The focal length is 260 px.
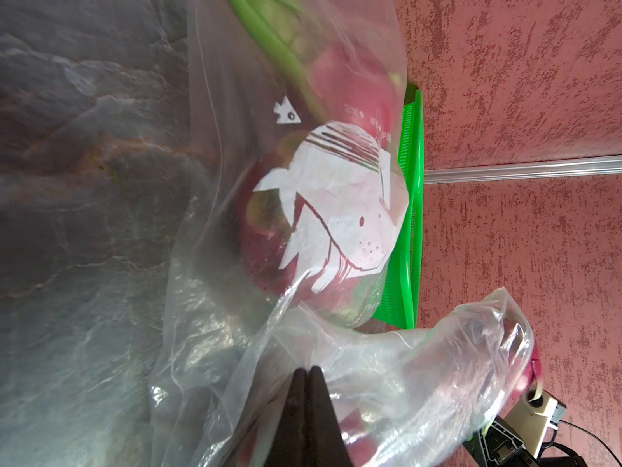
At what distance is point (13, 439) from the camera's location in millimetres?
82

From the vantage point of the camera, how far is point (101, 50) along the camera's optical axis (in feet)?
0.332

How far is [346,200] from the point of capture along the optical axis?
124 millimetres

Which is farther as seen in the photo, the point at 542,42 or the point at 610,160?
the point at 610,160

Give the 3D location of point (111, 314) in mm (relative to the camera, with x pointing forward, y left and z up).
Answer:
(107, 82, -31)

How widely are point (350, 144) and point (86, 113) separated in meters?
0.107

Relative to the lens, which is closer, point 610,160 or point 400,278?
point 400,278

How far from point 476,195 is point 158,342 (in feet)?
2.979

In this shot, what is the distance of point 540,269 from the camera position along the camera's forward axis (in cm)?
72.0

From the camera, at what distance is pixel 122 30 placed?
0.108 meters

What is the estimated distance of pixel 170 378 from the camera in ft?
0.418

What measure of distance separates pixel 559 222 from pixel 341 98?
0.884 meters

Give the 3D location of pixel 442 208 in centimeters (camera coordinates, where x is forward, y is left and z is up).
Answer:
(84.0, -41.7, 7.5)

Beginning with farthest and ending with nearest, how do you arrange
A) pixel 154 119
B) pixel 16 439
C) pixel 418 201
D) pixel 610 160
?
pixel 610 160 → pixel 418 201 → pixel 154 119 → pixel 16 439

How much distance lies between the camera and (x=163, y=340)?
0.127 metres

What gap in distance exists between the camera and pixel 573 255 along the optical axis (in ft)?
2.286

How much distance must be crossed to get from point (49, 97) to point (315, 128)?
0.095m

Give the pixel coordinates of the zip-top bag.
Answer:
[381,363]
